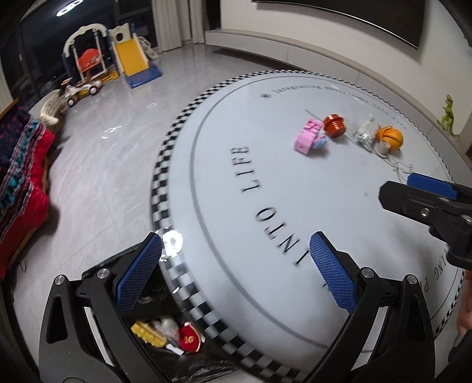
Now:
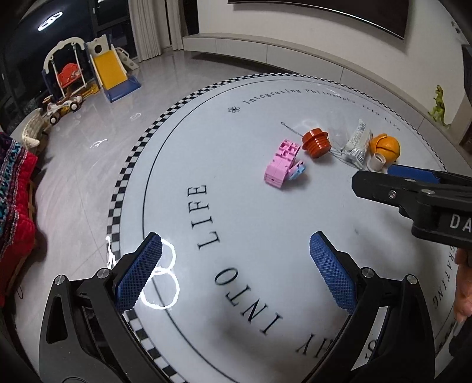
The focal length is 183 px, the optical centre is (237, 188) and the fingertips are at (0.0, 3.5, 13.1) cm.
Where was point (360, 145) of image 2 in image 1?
[369, 132]
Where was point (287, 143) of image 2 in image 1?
[312, 121]
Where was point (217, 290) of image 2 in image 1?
[257, 225]
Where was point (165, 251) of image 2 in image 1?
[212, 193]
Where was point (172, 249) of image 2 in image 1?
[219, 192]
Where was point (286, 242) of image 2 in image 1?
[311, 193]
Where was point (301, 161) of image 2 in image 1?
[323, 135]
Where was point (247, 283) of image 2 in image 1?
[283, 220]
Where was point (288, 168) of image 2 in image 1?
[313, 139]
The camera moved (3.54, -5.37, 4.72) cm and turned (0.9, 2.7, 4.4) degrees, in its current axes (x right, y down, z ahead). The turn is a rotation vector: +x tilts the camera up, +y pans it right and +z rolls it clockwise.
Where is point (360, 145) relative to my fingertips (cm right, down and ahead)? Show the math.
Same point in image 1: (369, 132)
Lens distortion: too large to triangulate
Depth by eye ≈ 23.2 cm
Right of the camera ≈ 19.1 cm
Down from the camera ≈ -6.7 cm
Offset = (right, down, depth) - fingertips = (19.1, -6.7, 23.2) - (0.0, 3.5, 13.1) = (19.1, -10.2, 10.1) cm
Between the fingers? no
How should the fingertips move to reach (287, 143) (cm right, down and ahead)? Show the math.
Same point in image 1: (312, 121)
Lens distortion: too large to triangulate
Depth by eye ≈ 21.6 cm
Right of the camera ≈ 6.1 cm
Down from the camera ≈ -5.6 cm
Offset = (right, down, depth) - fingertips = (6.1, -5.6, 21.6) - (0.0, 3.5, 13.1) = (6.1, -9.1, 8.5) cm
Between the fingers? no
